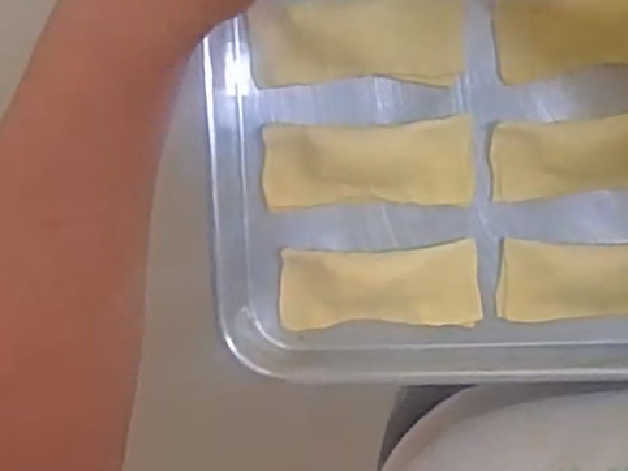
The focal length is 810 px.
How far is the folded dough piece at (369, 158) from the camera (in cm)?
43.5
